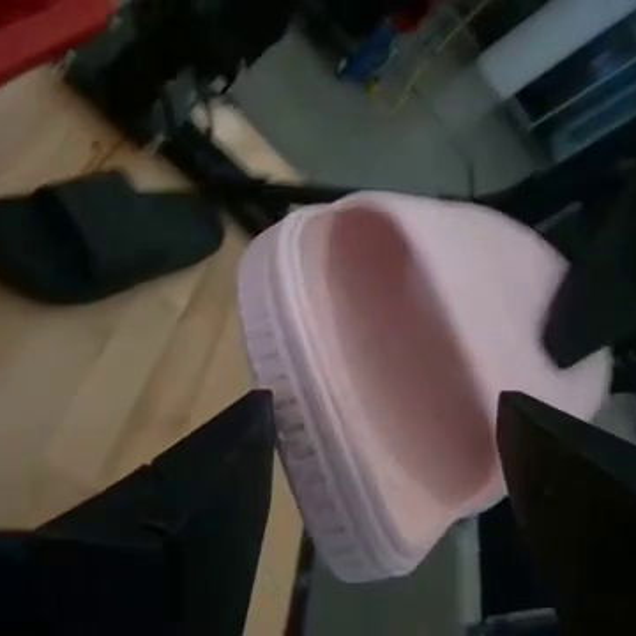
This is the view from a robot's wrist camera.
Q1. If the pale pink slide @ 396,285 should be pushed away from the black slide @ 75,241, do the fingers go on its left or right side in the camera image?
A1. Left.

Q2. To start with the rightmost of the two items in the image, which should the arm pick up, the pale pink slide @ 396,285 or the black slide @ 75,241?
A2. The pale pink slide.

